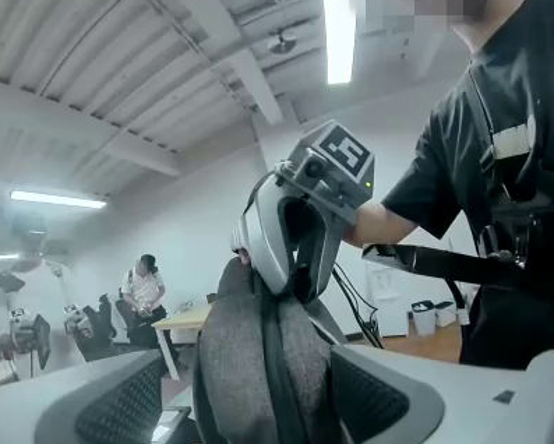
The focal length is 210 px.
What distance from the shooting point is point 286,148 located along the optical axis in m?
2.392

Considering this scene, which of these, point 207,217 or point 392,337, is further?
point 207,217

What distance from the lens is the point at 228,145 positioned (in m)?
2.730

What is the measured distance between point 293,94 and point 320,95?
13.18 inches

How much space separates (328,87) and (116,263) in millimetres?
4307

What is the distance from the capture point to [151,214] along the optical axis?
2.971 meters

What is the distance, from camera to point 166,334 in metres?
1.876

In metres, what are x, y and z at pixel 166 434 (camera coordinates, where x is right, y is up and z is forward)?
(-0.227, -0.460, 0.283)

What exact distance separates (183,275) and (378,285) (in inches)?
98.20

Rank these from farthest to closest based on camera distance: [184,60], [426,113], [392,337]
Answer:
1. [426,113]
2. [392,337]
3. [184,60]

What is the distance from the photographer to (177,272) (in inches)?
109.71

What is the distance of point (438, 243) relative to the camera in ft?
6.756

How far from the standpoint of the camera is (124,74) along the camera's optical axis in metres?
1.348

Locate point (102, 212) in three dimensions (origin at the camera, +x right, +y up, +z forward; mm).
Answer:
(-3298, 253, 3243)

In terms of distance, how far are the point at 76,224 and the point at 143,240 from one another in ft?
7.586

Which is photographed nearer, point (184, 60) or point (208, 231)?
point (184, 60)

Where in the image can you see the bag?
(274,408)

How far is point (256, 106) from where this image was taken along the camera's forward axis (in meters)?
2.492
